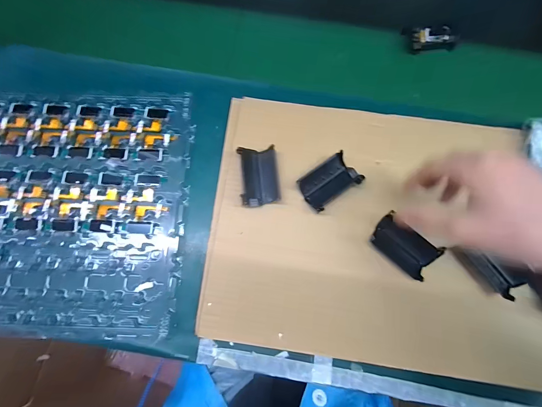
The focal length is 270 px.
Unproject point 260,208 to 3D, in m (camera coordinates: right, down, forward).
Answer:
(-0.012, 0.005, 0.328)

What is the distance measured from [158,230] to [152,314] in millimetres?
94

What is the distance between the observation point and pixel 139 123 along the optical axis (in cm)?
35.1

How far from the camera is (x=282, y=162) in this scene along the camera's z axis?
33.6 centimetres

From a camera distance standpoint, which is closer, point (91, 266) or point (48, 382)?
point (91, 266)

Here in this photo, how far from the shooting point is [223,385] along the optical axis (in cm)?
39.6

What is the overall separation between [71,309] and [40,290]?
0.149 feet

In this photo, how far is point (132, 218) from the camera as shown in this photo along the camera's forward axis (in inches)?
12.73

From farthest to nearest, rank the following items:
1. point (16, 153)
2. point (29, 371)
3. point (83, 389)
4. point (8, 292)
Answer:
point (83, 389) → point (29, 371) → point (16, 153) → point (8, 292)

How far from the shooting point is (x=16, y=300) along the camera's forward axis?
0.299m

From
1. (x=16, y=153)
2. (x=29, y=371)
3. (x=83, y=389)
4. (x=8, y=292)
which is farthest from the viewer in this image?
(x=83, y=389)

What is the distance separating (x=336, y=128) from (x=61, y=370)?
88.6 cm

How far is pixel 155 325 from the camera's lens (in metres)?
0.295

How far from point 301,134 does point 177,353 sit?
305 mm

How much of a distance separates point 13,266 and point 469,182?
0.474m

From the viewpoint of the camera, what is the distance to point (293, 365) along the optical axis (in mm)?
304

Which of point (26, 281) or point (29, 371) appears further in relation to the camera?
point (29, 371)

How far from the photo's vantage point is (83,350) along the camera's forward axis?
752mm

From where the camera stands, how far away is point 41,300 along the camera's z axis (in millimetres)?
300

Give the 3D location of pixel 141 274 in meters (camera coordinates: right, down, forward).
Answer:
(-0.150, 0.082, 0.311)

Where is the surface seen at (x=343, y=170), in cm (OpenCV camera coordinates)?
(9.0, -4.1, 33.9)

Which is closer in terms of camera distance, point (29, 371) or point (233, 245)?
point (233, 245)

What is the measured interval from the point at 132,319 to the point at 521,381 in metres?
0.443
